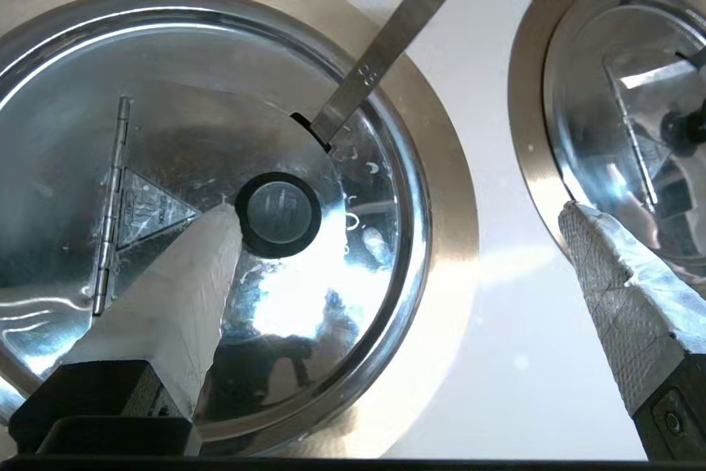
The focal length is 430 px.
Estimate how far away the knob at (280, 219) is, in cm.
22.2
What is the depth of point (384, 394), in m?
0.241
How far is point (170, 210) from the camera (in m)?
0.221
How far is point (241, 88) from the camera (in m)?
0.243
